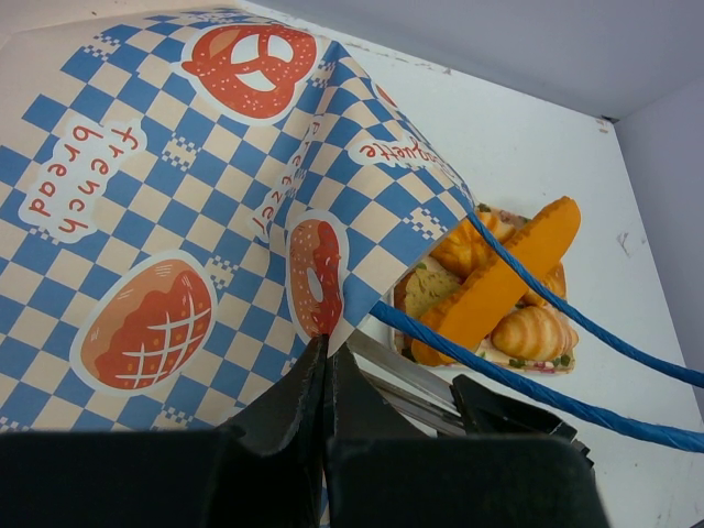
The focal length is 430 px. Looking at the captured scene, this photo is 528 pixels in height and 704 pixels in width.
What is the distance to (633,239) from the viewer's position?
2.516ft

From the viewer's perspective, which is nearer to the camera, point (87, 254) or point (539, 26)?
point (87, 254)

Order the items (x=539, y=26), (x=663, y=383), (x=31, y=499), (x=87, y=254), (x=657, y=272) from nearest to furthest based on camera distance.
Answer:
(x=31, y=499), (x=87, y=254), (x=539, y=26), (x=663, y=383), (x=657, y=272)

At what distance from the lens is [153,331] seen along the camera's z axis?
17.4 cm

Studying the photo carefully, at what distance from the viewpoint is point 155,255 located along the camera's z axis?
178mm

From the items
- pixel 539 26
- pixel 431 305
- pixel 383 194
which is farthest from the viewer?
pixel 539 26

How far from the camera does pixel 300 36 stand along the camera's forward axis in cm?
19.5

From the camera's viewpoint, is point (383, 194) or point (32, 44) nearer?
point (383, 194)

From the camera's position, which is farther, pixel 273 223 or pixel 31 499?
pixel 273 223

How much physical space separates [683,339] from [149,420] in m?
0.90

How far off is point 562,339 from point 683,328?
42.7 centimetres

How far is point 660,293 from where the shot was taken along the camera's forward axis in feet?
2.52

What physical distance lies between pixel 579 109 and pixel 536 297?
502 millimetres

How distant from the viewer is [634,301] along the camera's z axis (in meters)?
0.71

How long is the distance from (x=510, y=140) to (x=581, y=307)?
274 millimetres

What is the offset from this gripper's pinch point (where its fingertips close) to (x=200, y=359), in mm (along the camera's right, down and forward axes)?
(-58, 14, 31)

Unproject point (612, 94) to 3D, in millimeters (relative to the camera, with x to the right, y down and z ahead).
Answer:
(472, -323, 790)

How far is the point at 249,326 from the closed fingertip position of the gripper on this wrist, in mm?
52

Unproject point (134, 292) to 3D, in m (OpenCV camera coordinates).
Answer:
(-0.091, 0.010, 0.173)

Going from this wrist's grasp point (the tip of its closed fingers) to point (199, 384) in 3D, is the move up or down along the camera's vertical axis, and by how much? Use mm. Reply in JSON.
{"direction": "down", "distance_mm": 24}

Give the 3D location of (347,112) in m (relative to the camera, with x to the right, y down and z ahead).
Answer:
(-0.005, -0.063, 0.173)

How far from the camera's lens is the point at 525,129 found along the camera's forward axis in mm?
685

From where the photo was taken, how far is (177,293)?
0.18 meters

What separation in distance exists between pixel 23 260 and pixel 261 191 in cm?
9.4

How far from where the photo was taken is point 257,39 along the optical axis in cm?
19.0

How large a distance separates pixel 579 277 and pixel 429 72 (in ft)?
1.24

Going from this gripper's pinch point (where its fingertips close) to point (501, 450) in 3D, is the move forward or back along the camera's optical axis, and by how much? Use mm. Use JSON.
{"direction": "back", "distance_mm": 115}
